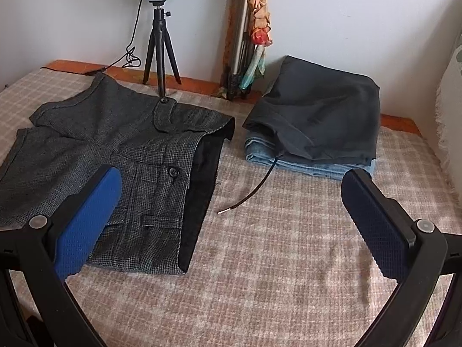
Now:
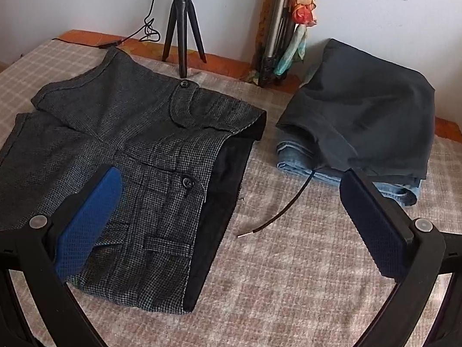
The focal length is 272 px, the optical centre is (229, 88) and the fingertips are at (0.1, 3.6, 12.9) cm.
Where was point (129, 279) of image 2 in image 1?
[131, 248]
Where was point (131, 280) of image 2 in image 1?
[132, 249]
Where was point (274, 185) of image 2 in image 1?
[244, 173]
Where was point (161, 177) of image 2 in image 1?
[151, 170]
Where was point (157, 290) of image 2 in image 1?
[155, 254]
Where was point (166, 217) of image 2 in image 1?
[157, 200]
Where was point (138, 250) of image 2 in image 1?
[136, 227]
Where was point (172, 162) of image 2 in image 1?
[160, 157]
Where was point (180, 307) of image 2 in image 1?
[176, 264]
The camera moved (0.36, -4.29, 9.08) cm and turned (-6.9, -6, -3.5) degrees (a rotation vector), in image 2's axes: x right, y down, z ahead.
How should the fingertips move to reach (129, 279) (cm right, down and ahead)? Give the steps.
Match in image 1: (131, 248)
Lens distortion: too large to triangulate
Depth ≈ 21.8 cm
Right of the camera ≈ -10.5 cm
Down from the camera ≈ 20.0 cm
From the fingertips = (right, down, depth) - fingertips = (-10.5, 20.0, 21.8) - (0.1, 3.6, 12.9) = (-10.6, 16.4, 8.9) cm
Between the fingers? no
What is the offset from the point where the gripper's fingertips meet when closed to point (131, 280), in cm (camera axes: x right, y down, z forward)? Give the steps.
Match in image 1: (132, 249)
Lens distortion: too large to triangulate
Depth ≈ 21.8 cm
Right of the camera ≈ -10.2 cm
Down from the camera ≈ 20.0 cm
From the fingertips = (right, down, depth) - fingertips = (-10.2, 20.0, 21.8) - (0.1, 3.6, 12.9) = (-10.3, 16.4, 8.9) cm
Between the fingers? no
